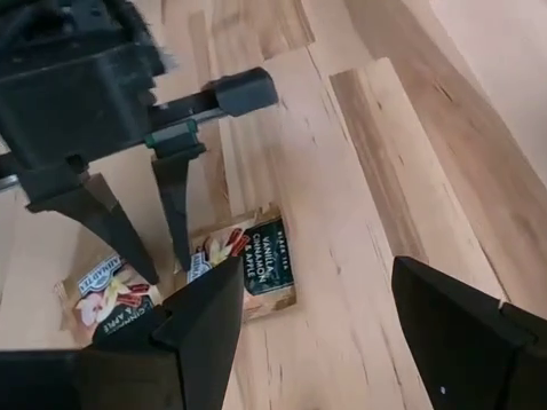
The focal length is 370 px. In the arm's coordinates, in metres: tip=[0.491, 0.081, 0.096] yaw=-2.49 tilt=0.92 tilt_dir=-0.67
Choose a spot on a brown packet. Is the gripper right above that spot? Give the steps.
Brown packet: pixel (105, 293)
Where the gripper would land: (369, 331)
Error right in the image ~ -0.157 m
Error up in the image ~ 0.028 m
Image right, in the arm's axes = (cos(yaw), sin(yaw)) = (cos(-2.49), sin(-2.49)) = (-0.795, -0.606)
Image up, in the arm's axes = (-sin(yaw), cos(yaw)) = (0.606, -0.795)
Move = error right * image right + error up * image up = -0.157 * (-0.795, -0.606) + 0.028 * (0.606, -0.795) = (0.142, 0.073) m
Goal = tip + move = (0.491, 0.081) + (0.142, 0.073) = (0.633, 0.154) m
Distance to move = sqrt(0.142**2 + 0.073**2) = 0.160 m
Lined up (within 0.02 m)? 0.160 >= 0.02, so no
